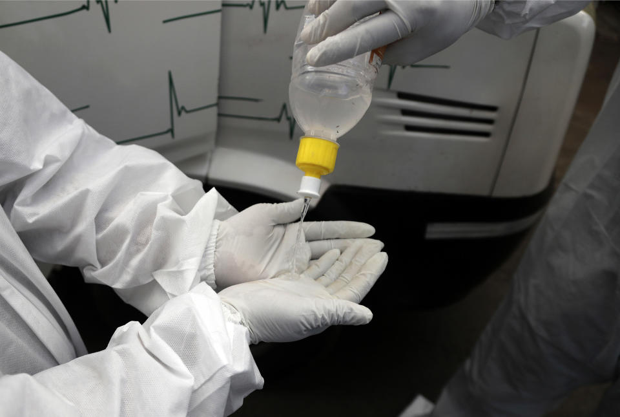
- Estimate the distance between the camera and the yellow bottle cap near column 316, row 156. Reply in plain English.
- About 72.1 cm.
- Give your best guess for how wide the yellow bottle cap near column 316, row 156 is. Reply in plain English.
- 4.0 cm
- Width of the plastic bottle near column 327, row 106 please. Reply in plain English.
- I'd say 8.2 cm.
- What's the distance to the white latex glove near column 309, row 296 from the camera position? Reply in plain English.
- The camera is 75.7 cm from the white latex glove near column 309, row 296.
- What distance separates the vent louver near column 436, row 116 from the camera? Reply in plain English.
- Its depth is about 99.5 cm.
